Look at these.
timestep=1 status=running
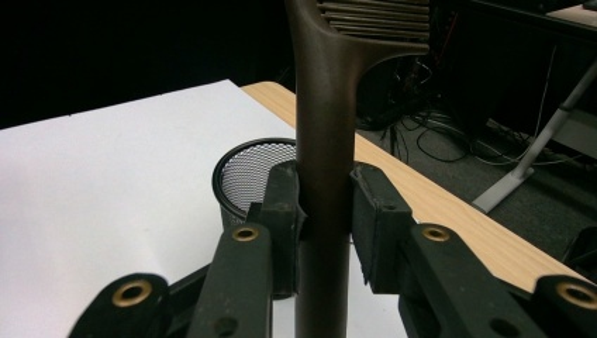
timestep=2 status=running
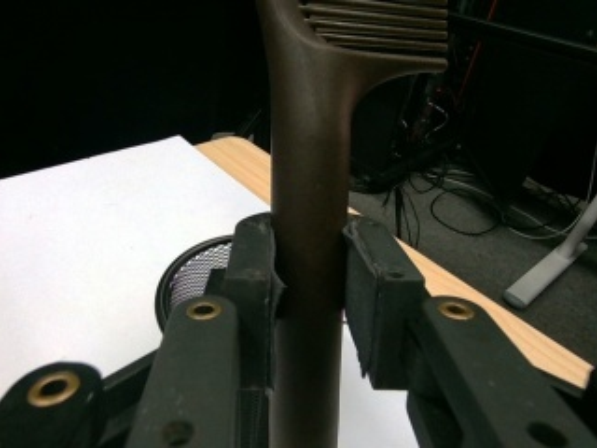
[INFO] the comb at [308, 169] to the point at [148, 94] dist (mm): 866
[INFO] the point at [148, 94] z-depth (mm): 840
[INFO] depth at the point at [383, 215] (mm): 1605
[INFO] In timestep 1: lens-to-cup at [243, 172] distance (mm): 238
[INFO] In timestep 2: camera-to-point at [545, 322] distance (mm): 1247
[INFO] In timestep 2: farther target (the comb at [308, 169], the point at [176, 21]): point at [176, 21]
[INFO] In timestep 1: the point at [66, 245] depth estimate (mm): 265
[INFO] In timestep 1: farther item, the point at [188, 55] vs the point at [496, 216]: point at [496, 216]
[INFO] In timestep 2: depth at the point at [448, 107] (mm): 1836
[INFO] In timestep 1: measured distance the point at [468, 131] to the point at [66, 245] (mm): 1699
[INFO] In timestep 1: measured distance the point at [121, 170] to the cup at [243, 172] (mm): 187
